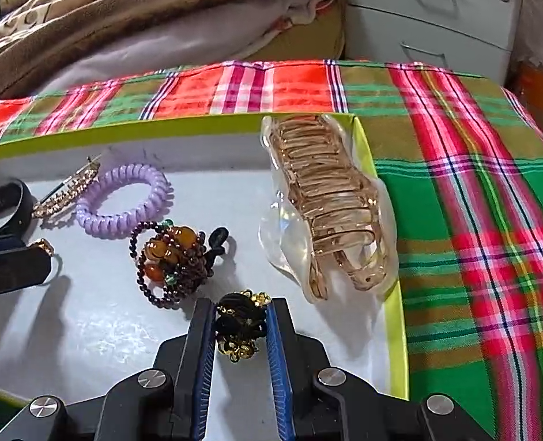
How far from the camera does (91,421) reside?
2.37 inches

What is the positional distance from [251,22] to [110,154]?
18.84 inches

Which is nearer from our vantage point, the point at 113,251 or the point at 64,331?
the point at 64,331

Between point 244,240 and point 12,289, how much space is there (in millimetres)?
109

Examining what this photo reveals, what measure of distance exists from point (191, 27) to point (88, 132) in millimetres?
389

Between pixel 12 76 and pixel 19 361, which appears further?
pixel 12 76

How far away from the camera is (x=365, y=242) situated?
0.352 feet

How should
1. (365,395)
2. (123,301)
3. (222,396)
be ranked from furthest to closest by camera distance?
(123,301), (222,396), (365,395)

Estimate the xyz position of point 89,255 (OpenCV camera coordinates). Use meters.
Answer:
(-0.090, 0.018, 0.159)

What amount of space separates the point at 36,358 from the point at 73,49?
17.93 inches

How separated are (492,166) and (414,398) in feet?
0.480

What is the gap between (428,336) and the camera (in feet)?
0.419

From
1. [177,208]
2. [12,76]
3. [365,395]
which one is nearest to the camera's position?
[365,395]

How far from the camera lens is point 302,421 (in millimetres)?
67

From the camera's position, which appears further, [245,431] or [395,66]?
[395,66]

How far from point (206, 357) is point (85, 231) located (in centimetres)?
12.0

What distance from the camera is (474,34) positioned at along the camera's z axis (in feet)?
1.830

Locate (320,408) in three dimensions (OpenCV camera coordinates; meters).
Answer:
(0.012, 0.041, 0.071)

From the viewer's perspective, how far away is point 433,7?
0.573 meters

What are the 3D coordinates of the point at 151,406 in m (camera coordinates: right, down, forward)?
(-0.025, 0.040, 0.066)

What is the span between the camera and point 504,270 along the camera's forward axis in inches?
5.53

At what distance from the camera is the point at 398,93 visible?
9.36 inches

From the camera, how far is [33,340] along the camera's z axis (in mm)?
129
